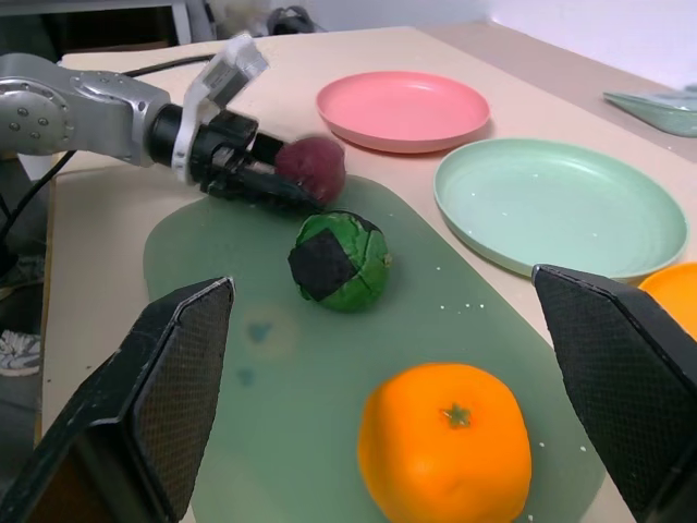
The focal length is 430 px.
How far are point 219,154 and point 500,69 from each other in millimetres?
516

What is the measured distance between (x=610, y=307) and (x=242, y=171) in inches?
11.17

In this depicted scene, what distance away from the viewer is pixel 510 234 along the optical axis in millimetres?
334

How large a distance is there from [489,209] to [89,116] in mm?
314

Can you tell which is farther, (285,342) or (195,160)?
(195,160)

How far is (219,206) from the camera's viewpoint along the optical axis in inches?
13.84

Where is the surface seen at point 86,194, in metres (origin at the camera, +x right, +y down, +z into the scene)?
(-0.221, -0.057, 0.366)

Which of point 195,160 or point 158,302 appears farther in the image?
point 195,160

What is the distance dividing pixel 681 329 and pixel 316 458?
0.568 feet

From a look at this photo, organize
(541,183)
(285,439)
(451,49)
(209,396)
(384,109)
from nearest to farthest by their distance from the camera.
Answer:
1. (209,396)
2. (285,439)
3. (541,183)
4. (384,109)
5. (451,49)

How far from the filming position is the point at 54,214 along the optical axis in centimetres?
34.5

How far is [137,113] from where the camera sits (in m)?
0.311

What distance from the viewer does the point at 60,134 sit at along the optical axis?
0.302 m

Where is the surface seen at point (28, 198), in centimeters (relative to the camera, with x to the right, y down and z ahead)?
(-27.3, -5.4, 36.8)

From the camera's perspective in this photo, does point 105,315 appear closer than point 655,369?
No

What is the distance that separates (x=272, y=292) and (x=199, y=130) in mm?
138

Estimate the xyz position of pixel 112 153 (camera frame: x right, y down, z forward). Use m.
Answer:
(-0.178, -0.083, 0.328)

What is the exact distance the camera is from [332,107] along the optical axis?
0.510 meters

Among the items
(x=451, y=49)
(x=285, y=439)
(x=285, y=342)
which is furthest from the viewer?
(x=451, y=49)

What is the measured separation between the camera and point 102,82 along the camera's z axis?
0.308 m

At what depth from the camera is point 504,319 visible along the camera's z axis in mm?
272

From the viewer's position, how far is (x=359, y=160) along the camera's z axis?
421mm

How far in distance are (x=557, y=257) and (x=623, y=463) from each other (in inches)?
10.59
